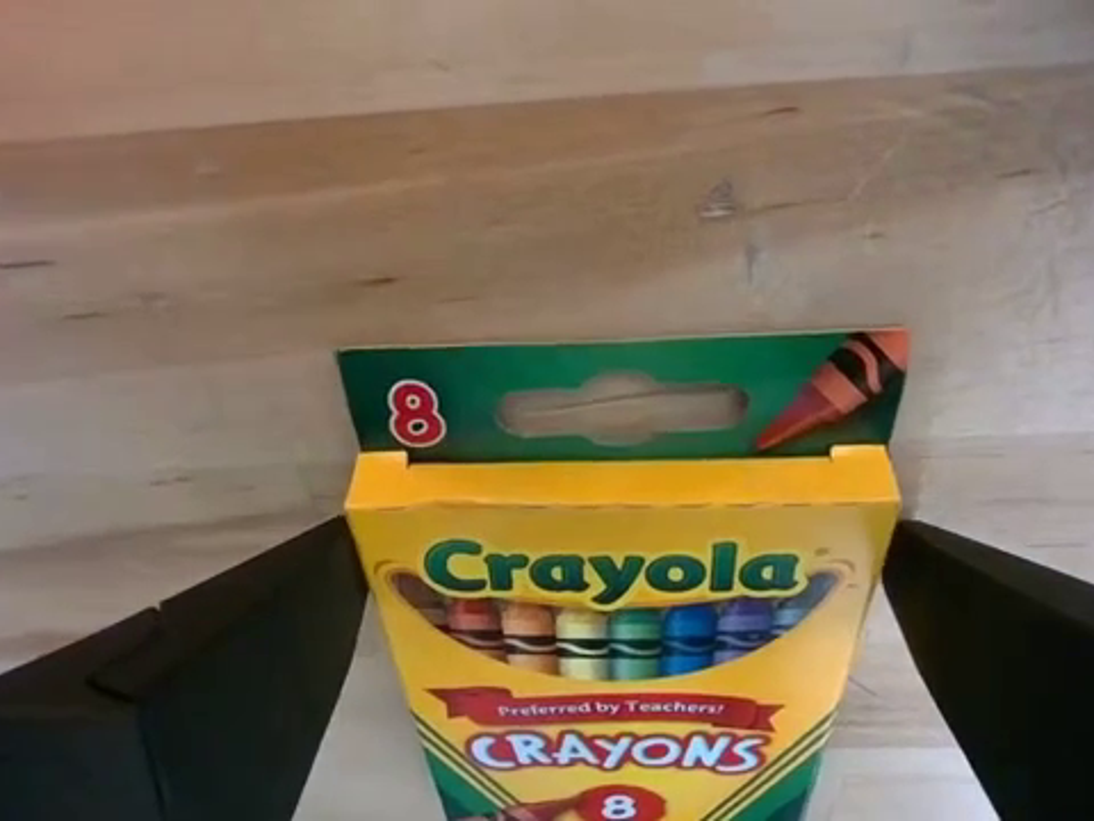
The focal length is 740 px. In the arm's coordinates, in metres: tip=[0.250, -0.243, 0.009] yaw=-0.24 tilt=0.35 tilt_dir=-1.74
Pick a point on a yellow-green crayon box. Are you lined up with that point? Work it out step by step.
Yellow-green crayon box: pixel (623, 616)
Where the gripper would land: (630, 548)
Offset right in the picture: about -0.002 m
Offset up in the picture: about 0.000 m
Picture right, in the arm's axes = (cos(yaw), sin(yaw)) = (cos(-0.24), sin(-0.24)) = (0.971, -0.238)
Picture up, in the arm's axes = (-sin(yaw), cos(yaw)) = (0.238, 0.971)
Move = offset right * picture right + offset up * picture up = -0.002 * (0.971, -0.238) + 0.000 * (0.238, 0.971) = (-0.002, 0.000) m
Goal = tip + move = (0.250, -0.243) + (-0.002, 0.000) = (0.248, -0.243) m
Distance to move = sqrt((-0.002)^2 + 0.000^2) = 0.002 m
Lined up (within 0.02 m)? 0.002 < 0.02, so yes
